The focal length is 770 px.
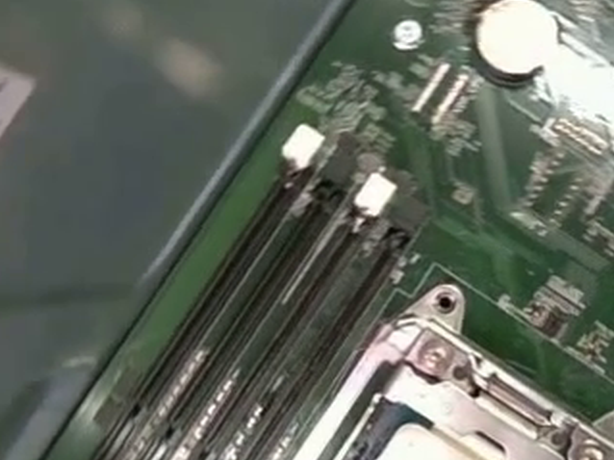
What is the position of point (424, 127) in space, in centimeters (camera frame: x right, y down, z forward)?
(3.0, -2.6, 19.5)

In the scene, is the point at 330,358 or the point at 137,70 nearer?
the point at 137,70

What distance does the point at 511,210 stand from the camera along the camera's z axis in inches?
7.55

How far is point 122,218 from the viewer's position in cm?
15.7

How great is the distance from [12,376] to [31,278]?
0.108 ft

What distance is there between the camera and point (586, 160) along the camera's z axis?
190mm

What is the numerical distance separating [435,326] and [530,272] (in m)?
0.028

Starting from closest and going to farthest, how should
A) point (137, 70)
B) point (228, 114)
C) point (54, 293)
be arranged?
point (137, 70), point (54, 293), point (228, 114)

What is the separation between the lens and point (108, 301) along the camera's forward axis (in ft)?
0.586

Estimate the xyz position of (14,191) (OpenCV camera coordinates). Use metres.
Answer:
(-0.040, -0.005, 0.112)

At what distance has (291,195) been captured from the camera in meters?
0.193

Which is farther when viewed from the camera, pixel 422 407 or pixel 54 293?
pixel 422 407

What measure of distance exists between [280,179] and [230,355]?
0.151ft

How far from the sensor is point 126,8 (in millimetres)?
108

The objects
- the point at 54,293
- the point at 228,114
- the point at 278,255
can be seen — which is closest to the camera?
the point at 54,293

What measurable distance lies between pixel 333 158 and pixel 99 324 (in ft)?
0.218

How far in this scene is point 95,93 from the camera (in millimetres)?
115

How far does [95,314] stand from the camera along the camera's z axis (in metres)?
0.177

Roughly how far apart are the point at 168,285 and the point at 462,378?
79 millimetres

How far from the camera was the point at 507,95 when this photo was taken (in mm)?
193

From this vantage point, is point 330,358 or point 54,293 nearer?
point 54,293

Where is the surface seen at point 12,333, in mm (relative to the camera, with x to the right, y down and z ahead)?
(-52, 19, 144)
